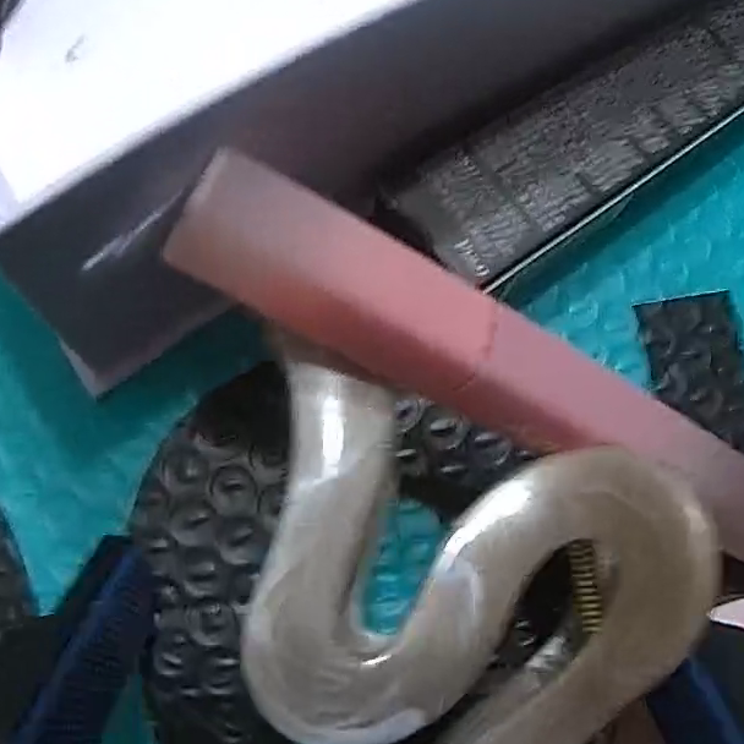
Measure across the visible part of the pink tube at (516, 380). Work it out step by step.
True size ≈ 1.5 cm
Endpoints: (490, 429), (545, 331)
Apparent size = √((545 − 490)² + (429 − 331)²) = 112 px
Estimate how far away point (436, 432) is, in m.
0.130
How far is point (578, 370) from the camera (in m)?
0.097
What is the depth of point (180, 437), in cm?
12.6
